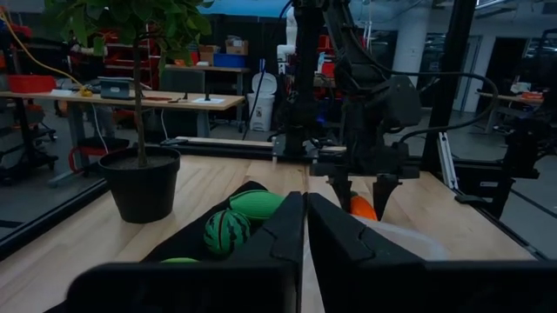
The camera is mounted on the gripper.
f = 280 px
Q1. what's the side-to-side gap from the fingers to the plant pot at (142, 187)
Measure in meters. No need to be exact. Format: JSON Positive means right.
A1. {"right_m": -0.22}

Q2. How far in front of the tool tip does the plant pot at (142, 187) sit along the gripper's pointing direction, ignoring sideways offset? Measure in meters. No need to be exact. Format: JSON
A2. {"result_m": 0.29}

